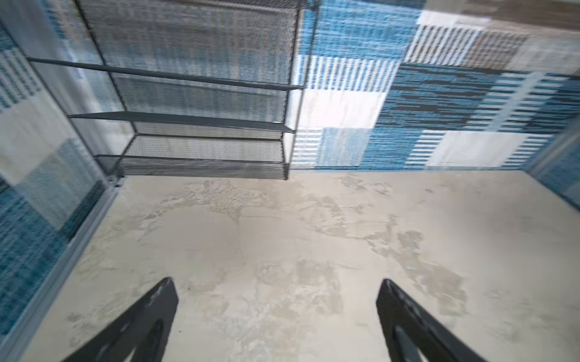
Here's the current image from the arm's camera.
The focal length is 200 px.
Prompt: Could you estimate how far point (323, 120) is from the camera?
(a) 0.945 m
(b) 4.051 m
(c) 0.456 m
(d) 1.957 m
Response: (c)

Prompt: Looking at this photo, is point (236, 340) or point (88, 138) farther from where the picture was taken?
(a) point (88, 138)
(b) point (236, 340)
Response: (a)

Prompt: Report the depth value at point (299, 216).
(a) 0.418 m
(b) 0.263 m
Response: (a)

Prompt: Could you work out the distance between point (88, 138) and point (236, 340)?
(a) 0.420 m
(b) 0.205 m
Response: (a)

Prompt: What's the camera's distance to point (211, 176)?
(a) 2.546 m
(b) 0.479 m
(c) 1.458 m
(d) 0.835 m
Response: (b)

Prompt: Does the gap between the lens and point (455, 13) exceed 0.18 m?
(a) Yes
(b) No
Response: (a)

